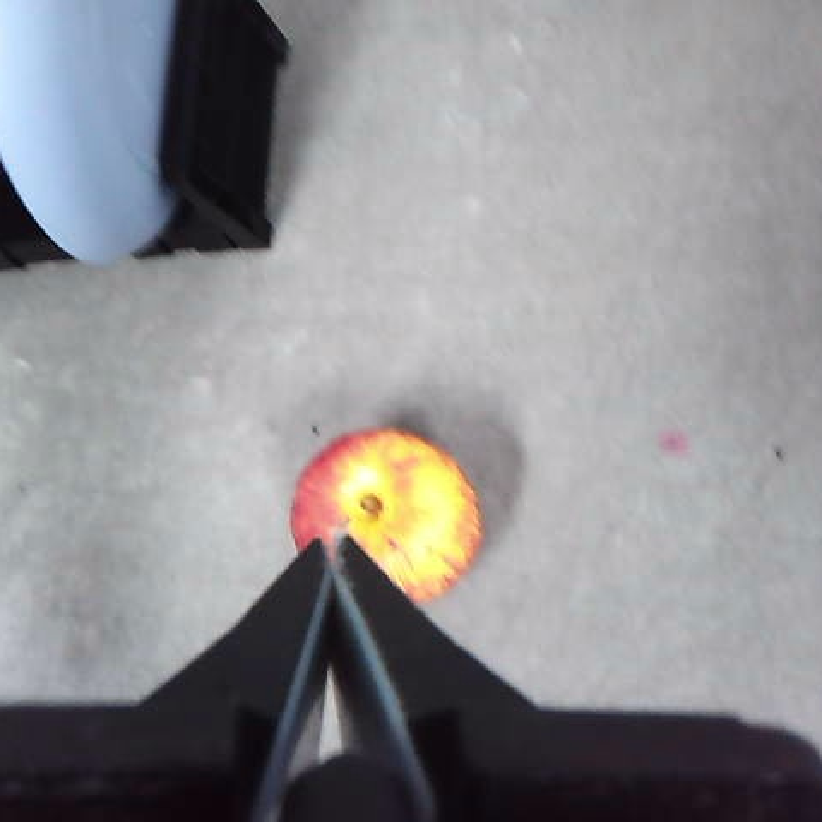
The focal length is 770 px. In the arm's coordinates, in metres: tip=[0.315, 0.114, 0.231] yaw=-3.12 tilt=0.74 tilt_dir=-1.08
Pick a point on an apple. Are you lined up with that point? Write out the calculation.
Apple: at (381, 487)
Spot straight below the gripper: (525, 599)
Offset right in the picture ≈ -0.043 m
Offset up in the picture ≈ 0.041 m
Picture right, in the arm's axes = (cos(yaw), sin(yaw)) = (cos(-3.12), sin(-3.12)) = (-1.000, -0.022)
Picture up, in the arm's axes = (-sin(yaw), cos(yaw)) = (0.022, -1.000)
Move = offset right · picture right + offset up · picture up = -0.043 · (-1.000, -0.022) + 0.041 · (0.022, -1.000) = (0.044, -0.040) m
New position = tip + move = (0.315, 0.114) + (0.044, -0.040) = (0.359, 0.074) m
Distance to move = √(0.044² + (-0.040)²) = 0.059 m
Lined up (within 0.02 m)? 0.059 ≥ 0.02, so no
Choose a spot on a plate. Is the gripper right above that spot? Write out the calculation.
Plate: at (69, 76)
Spot straight below the gripper: (525, 599)
Offset right in the picture ≈ -0.127 m
Offset up in the picture ≈ 0.178 m
Picture right, in the arm's axes = (cos(yaw), sin(yaw)) = (cos(-3.12), sin(-3.12)) = (-1.000, -0.022)
Picture up, in the arm's axes = (-sin(yaw), cos(yaw)) = (0.022, -1.000)
Move = offset right · picture right + offset up · picture up = -0.127 · (-1.000, -0.022) + 0.178 · (0.022, -1.000) = (0.131, -0.175) m
New position = tip + move = (0.315, 0.114) + (0.131, -0.175) = (0.446, -0.061) m
Distance to move = √(0.131² + (-0.175)²) = 0.219 m
Lined up (within 0.02 m)? 0.219 ≥ 0.02, so no
